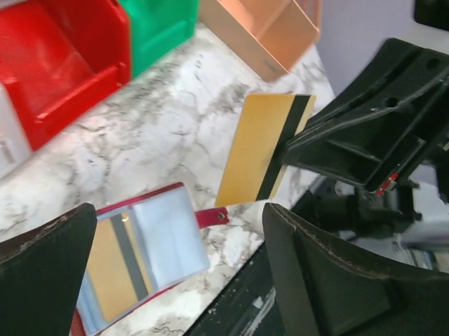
the gold credit card @ (276, 113) along-axis offset from the gripper tips: 6.5 cm
the gold credit card @ (276, 113) side relative to gripper (left/right): right
